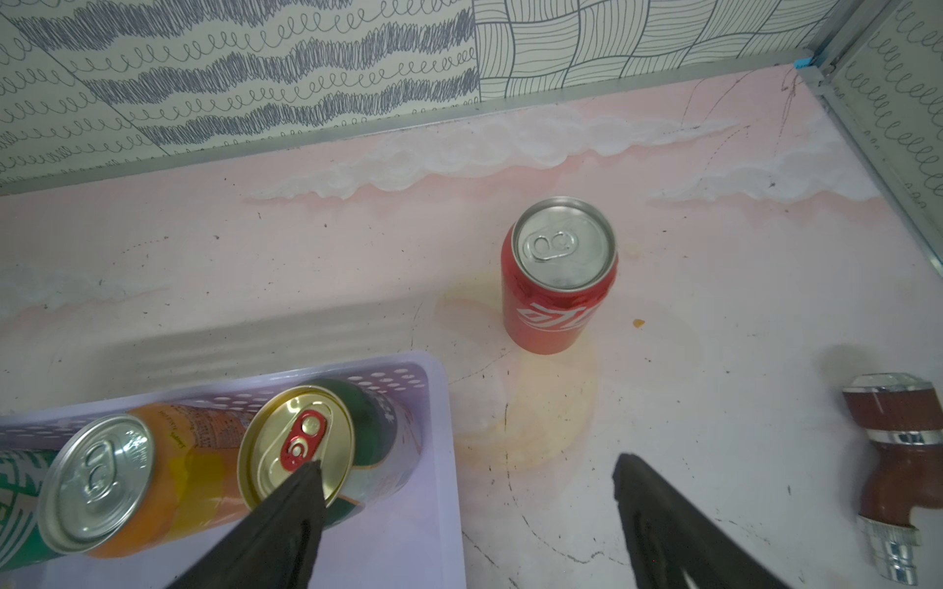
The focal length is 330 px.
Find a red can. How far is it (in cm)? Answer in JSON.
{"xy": [558, 250], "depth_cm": 17.5}
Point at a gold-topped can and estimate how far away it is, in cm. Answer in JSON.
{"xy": [339, 424], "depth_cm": 15.1}
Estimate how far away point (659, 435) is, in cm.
23.8
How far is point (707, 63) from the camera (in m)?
0.382
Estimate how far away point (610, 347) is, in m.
0.264
